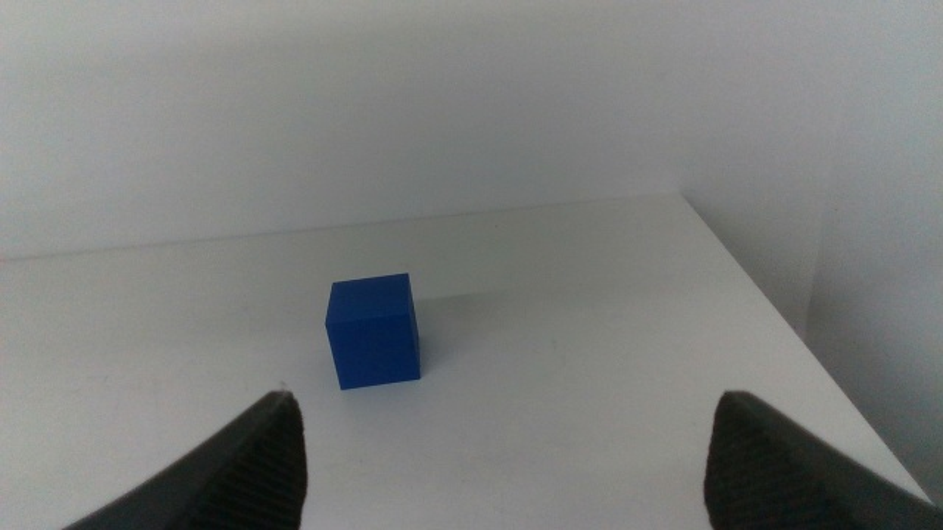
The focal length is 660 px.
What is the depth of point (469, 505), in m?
0.33
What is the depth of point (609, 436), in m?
0.36
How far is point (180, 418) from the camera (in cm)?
40.5
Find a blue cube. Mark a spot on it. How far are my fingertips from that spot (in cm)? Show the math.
Where the fingertips would meet: at (502, 447), depth: about 11.9 cm
Blue cube: at (372, 314), depth: about 39.4 cm
Ahead = object depth - fingertip depth = 39.4 - 11.9 = 27.5 cm
Right of the fingertips: about -6.0 cm
Down from the fingertips: about -0.5 cm
Distance = sqrt(ahead^2 + right^2 + down^2) = sqrt(27.5^2 + (-6.0)^2 + (-0.5)^2) = 28.2 cm
